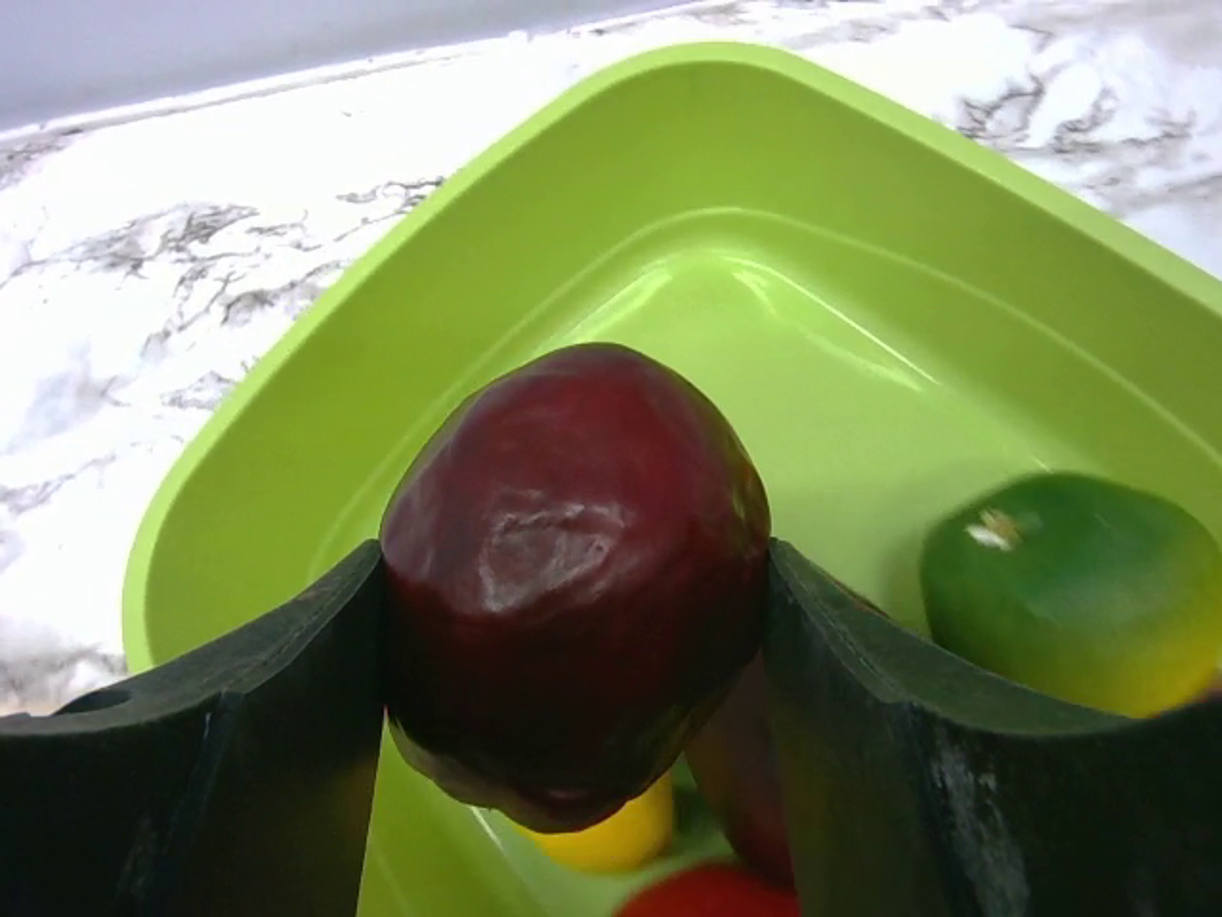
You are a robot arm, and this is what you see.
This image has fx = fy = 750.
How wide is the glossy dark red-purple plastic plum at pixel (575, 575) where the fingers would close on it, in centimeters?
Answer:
Roughly 6.6 cm.
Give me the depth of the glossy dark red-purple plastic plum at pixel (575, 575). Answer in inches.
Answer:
It's roughly 4.2 in from the lens.
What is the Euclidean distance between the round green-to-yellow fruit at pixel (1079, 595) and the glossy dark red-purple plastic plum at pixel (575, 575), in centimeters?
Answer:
Just about 14.2 cm.
